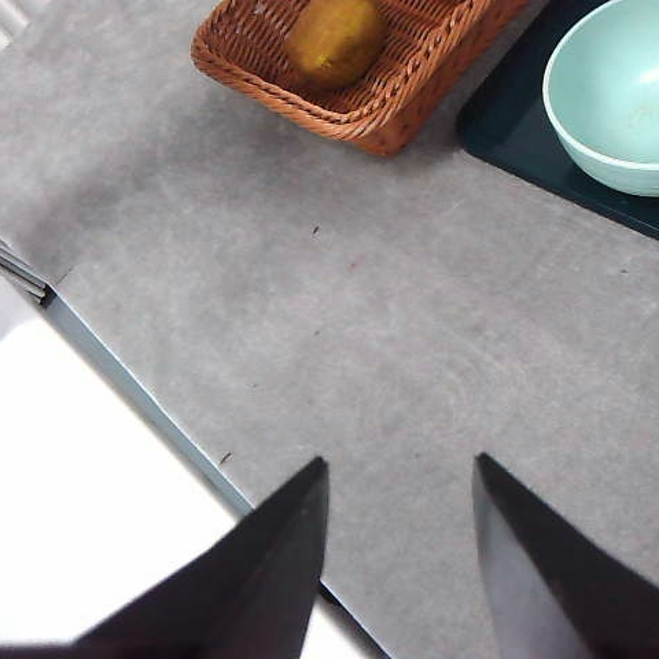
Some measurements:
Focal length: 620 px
Compared with the jaws, the wicker basket at pixel (437, 37) is off to the right.
Going by the hand-eye camera, the hand must shift toward the wicker basket at pixel (437, 37) up.
Counting only the direction the gripper points, the wicker basket at pixel (437, 37) is ahead of the jaw tips by 30 centimeters.
